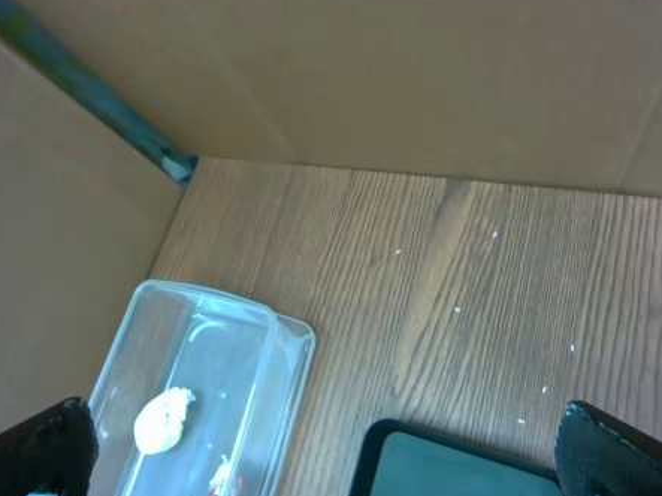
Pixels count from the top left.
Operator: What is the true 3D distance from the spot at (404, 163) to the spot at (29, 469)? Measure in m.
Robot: 0.531m
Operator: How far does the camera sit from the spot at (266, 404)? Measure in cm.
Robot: 48.8cm
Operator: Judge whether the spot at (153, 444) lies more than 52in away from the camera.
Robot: Nope
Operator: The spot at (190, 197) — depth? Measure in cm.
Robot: 70.5cm
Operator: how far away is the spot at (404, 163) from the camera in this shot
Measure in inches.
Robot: 22.4in
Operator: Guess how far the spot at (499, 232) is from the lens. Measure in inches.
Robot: 20.7in
